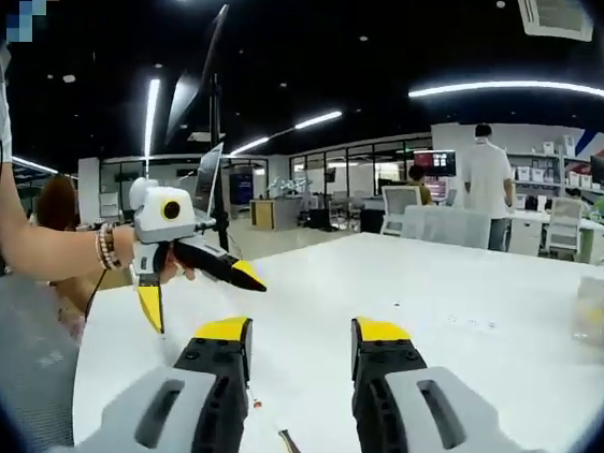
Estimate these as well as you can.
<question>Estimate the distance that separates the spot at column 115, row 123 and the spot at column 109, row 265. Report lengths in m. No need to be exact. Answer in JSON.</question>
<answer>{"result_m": 4.7}</answer>
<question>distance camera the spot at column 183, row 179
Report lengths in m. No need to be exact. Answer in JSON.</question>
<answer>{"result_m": 4.9}</answer>
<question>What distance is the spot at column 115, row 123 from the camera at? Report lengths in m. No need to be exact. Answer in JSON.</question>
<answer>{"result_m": 2.9}</answer>
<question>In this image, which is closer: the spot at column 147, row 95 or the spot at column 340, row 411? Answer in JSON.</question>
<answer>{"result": "spot at column 340, row 411"}</answer>
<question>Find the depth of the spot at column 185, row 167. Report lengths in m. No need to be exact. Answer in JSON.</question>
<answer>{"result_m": 4.9}</answer>
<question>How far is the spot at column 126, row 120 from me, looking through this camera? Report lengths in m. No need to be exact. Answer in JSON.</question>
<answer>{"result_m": 2.9}</answer>
